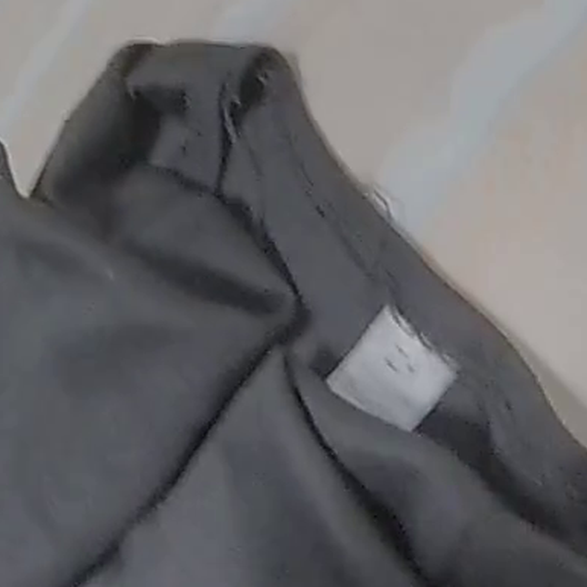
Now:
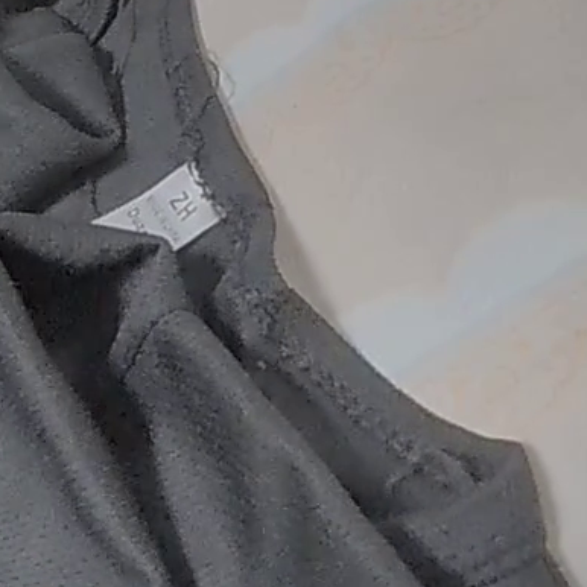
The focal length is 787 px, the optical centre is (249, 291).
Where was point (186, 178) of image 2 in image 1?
[392, 329]
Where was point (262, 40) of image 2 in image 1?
[416, 147]
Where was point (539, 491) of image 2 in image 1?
out of view
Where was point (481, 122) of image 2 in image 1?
out of view
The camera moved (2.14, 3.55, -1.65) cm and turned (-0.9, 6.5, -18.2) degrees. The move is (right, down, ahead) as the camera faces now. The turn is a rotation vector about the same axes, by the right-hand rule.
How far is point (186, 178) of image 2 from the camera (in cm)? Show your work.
In image 1: (392, 329)
Lens distortion: small
Corrected for the turn = (392, 329) rotated by (0.9, -6.5, 18.2) degrees = (286, 345)
Disparity in y = 345 - 178 = 167 px
Pixels from centre = 345 - 291 = 54 px
Depth = (focal length * move down - pixels from centre * move ahead) / disparity = (787 * 3.55 - 54 * (-1.65)) / 167 = (2793.85 - (-89.1)) / 167 = 2882.95 / 167 = 17.3 cm
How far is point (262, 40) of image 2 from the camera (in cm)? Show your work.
In image 1: (416, 147)
Lens distortion: too large to triangulate
Estimated depth: about 17.8 cm
